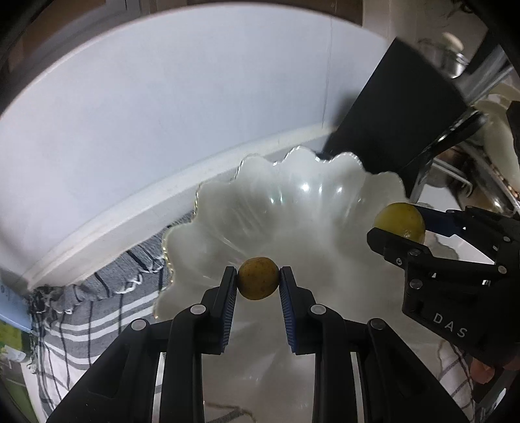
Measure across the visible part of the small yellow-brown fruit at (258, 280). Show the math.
Real span ≈ 2.5 cm
Edges: (258, 257), (258, 299)
Apparent span = 299 − 257 = 42 px
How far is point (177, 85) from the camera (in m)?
0.15
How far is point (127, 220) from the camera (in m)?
0.21
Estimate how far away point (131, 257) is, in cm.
21.2
